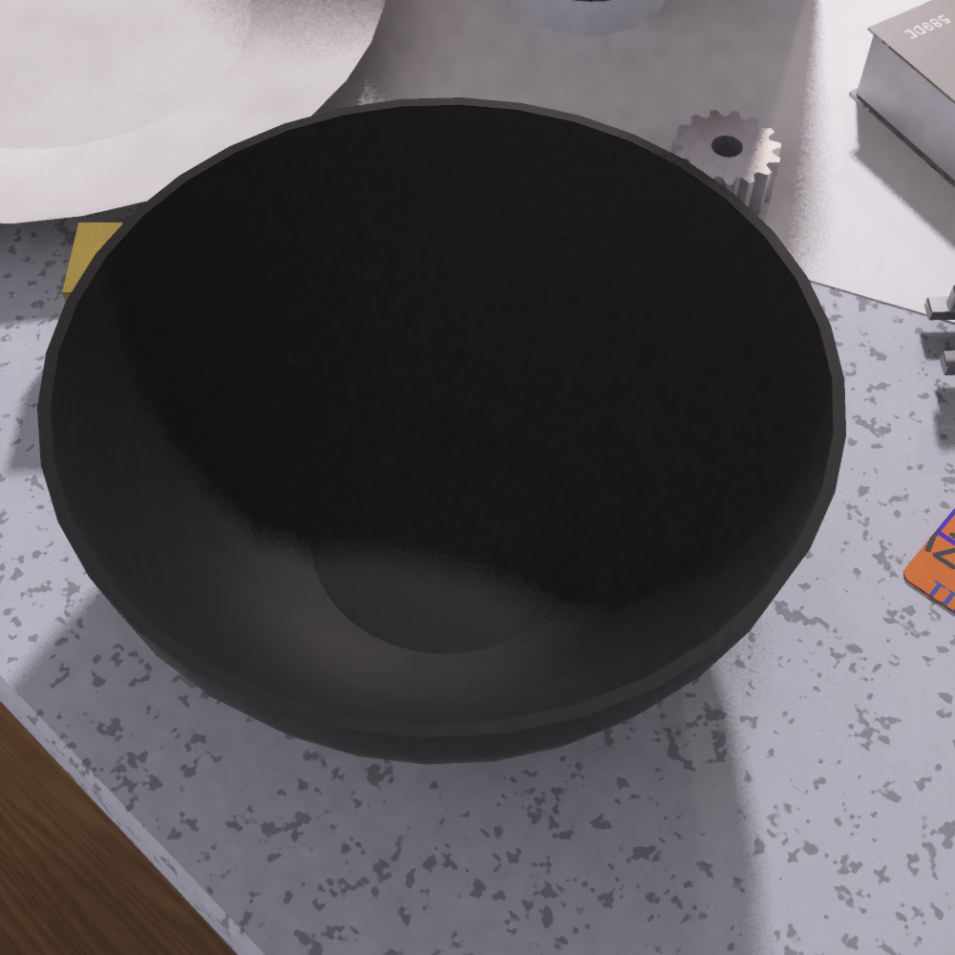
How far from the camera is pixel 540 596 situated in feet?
1.251

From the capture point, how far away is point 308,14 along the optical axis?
50.8 centimetres

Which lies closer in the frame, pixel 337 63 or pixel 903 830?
pixel 903 830

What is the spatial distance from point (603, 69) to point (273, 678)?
0.277m

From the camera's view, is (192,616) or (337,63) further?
(337,63)

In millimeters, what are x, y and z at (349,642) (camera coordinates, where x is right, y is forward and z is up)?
(-34, 371, -44)

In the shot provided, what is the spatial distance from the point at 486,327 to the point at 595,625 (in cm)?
10.0

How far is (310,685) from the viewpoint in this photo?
0.351 metres

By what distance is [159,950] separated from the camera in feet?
3.811

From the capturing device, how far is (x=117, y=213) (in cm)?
46.8

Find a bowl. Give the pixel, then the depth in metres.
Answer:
(442, 426), 0.414 metres

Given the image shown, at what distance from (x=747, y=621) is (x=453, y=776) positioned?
0.100m

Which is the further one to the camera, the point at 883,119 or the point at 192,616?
the point at 883,119

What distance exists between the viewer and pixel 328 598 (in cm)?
38.0

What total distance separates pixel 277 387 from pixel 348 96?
0.148 metres

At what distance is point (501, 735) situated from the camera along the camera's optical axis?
27.9 cm

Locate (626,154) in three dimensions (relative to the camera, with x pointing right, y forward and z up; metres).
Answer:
(0.040, 0.379, 0.088)

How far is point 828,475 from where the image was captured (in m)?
0.314
